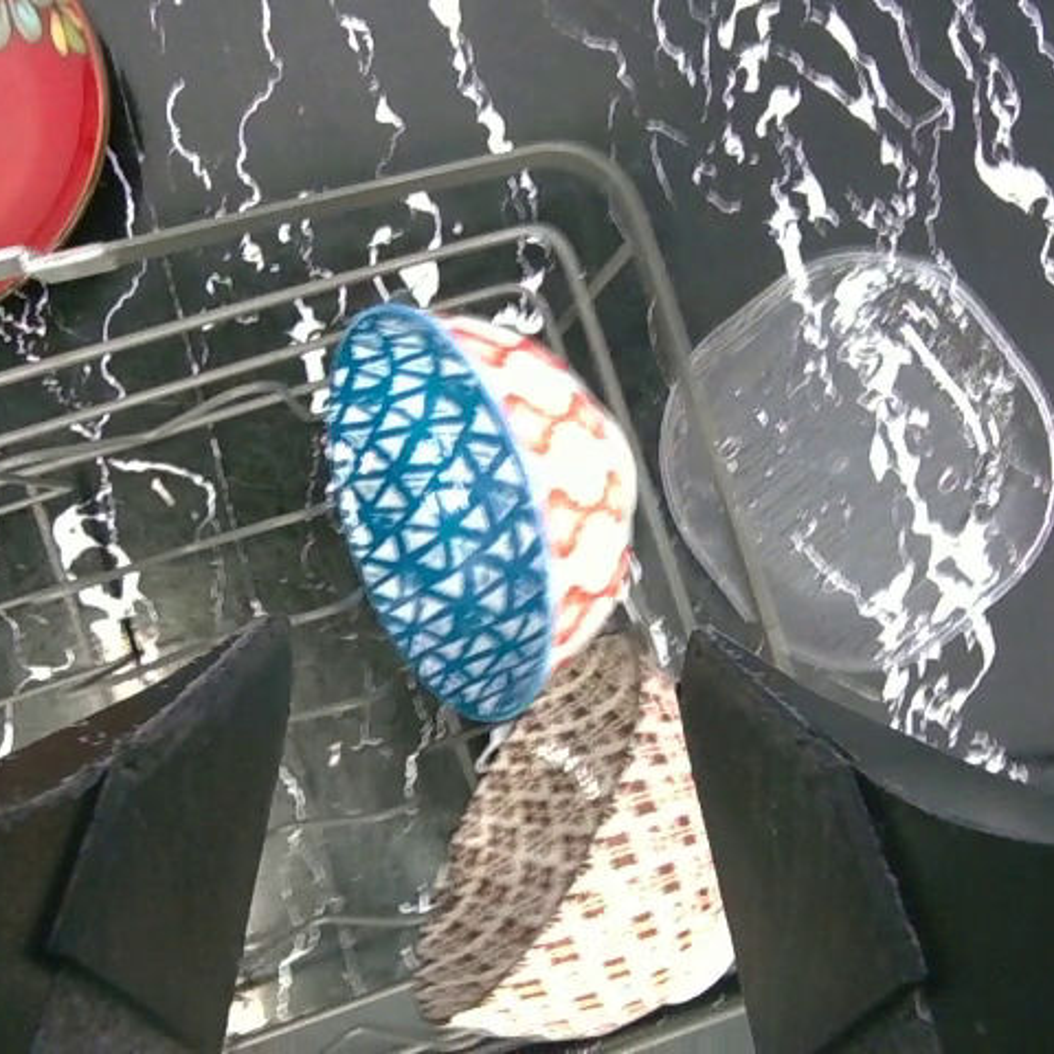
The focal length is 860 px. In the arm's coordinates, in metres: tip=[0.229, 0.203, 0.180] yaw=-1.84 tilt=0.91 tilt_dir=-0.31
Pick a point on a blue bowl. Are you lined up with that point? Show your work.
Blue bowl: pixel (429, 484)
Where the gripper would land if it went straight down: (469, 628)
Gap right in the picture ≈ -0.009 m
Gap up in the picture ≈ 0.034 m
Picture right, in the arm's axes = (cos(yaw), sin(yaw)) = (cos(-1.84), sin(-1.84)) = (-0.266, -0.964)
Picture up, in the arm's axes = (-sin(yaw), cos(yaw)) = (0.964, -0.266)
Move = gap right × picture right + gap up × picture up = -0.009 × (-0.266, -0.964) + 0.034 × (0.964, -0.266) = (0.035, 0.000) m
Target = tip + move = (0.229, 0.203) + (0.035, 0.000) = (0.264, 0.203) m
Distance to move = √(0.035² + 0.000²) = 0.035 m
Lined up (within 0.02 m)? 0.035 ≥ 0.02, so no
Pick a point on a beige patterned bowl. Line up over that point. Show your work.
Beige patterned bowl: pixel (576, 923)
Where the gripper would land if it went straight down: (469, 628)
Gap right in the picture ≈ 0.023 m
Gap up in the picture ≈ -0.065 m
Picture right, in the arm's axes = (cos(yaw), sin(yaw)) = (cos(-1.84), sin(-1.84)) = (-0.266, -0.964)
Picture up, in the arm's axes = (-sin(yaw), cos(yaw)) = (0.964, -0.266)
Move = gap right × picture right + gap up × picture up = 0.023 × (-0.266, -0.964) + (-0.065) × (0.964, -0.266) = (-0.069, -0.005) m
Target = tip + move = (0.229, 0.203) + (-0.069, -0.005) = (0.160, 0.198) m
Distance to move = √((-0.069)² + (-0.005)²) = 0.069 m
Lined up to begin with (within 0.02 m)? 0.069 ≥ 0.02, so no
